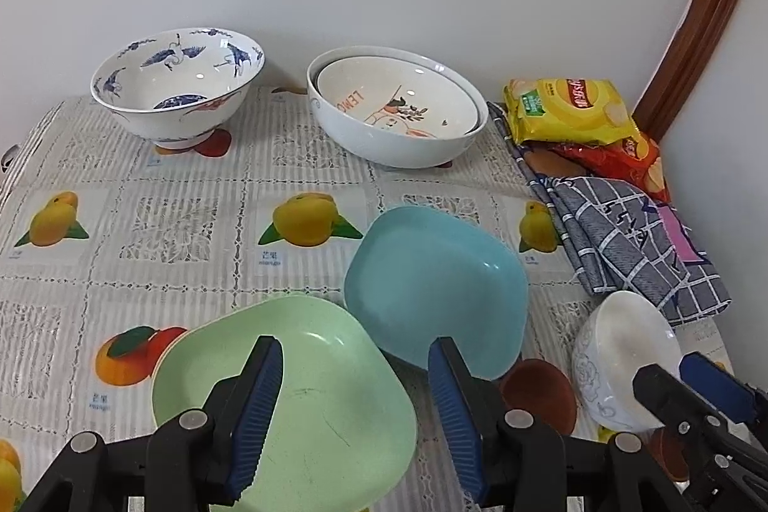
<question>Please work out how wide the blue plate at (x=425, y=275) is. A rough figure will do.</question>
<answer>Just about 15 cm.</answer>
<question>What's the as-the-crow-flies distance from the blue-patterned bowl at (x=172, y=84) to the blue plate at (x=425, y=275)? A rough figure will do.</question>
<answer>It's about 35 cm.</answer>
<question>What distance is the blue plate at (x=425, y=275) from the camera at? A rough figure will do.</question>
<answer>Around 31 cm.</answer>
